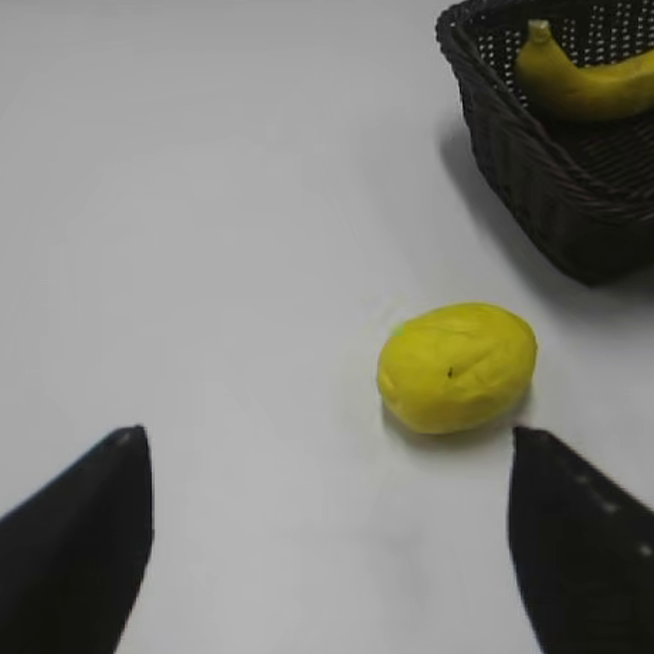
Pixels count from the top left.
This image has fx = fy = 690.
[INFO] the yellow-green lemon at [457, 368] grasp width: 0.080 m
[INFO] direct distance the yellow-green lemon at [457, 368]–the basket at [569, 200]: 0.102 m
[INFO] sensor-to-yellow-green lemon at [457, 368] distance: 0.332 m
